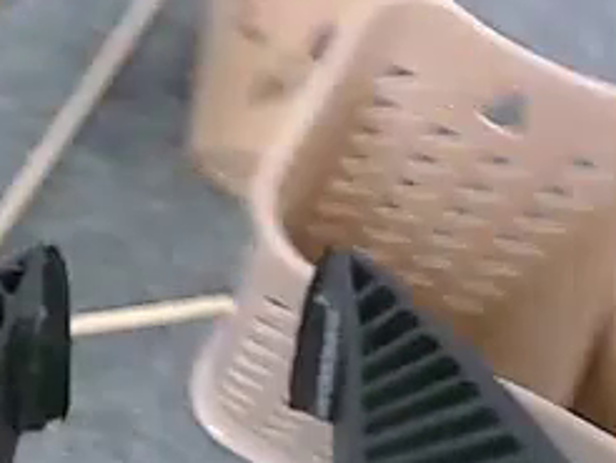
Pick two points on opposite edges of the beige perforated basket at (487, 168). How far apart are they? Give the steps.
Real size ≈ 8.1 cm
Edges: (263, 162), (588, 356)
Size in pixels = sqrt((588 - 263)^2 + (356 - 162)^2) = 378 px
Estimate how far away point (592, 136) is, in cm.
25.4
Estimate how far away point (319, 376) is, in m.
0.12
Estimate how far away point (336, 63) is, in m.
0.24
